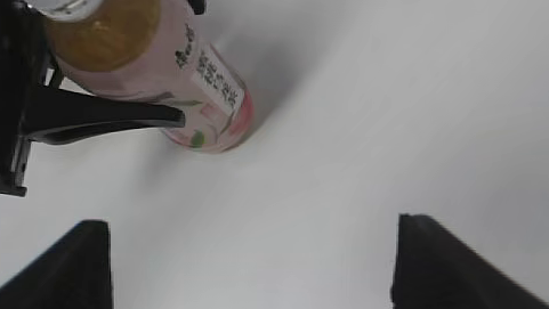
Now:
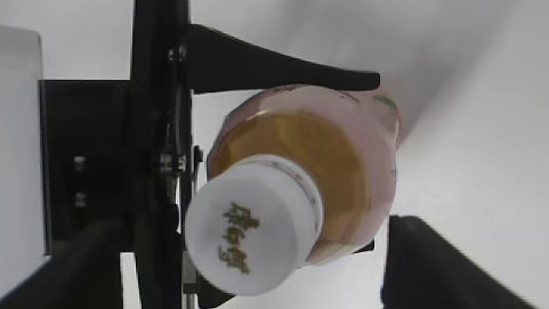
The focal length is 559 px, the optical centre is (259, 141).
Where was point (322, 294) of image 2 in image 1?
[152, 271]
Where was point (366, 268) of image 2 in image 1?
[196, 247]
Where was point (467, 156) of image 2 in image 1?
[291, 153]
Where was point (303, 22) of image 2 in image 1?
hidden
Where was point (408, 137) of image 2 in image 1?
[248, 135]
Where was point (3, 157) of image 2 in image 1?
out of view
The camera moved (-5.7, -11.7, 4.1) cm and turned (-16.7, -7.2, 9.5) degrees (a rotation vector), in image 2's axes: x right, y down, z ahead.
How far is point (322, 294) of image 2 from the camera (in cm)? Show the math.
Match in image 1: (152, 271)
Lens distortion: small
Corrected for the turn = (152, 271) rotated by (16.7, 7.2, -9.5) degrees = (234, 115)
Shift in y = 115 - 294 = -179 px
Pixels from centre = 115 - 141 = -26 px
Depth = (focal length × move down - pixels from centre × move ahead) / shift = (559 × (-11.7) - (-26) × 4.1) / (-179) = (-6540.3 - (-106.6)) / (-179) = -6433.7 / (-179) = 35.9 cm
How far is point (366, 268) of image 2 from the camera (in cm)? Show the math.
Match in image 1: (196, 247)
Lens distortion: small
Corrected for the turn = (196, 247) rotated by (16.7, 7.2, -9.5) degrees = (272, 86)
Shift in y = 86 - 268 = -182 px
Pixels from centre = 86 - 141 = -55 px
Depth = (focal length × move down - pixels from centre × move ahead) / shift = (559 × (-11.7) - (-55) × 4.1) / (-182) = (-6540.3 - (-225.5)) / (-182) = -6314.8 / (-182) = 34.7 cm
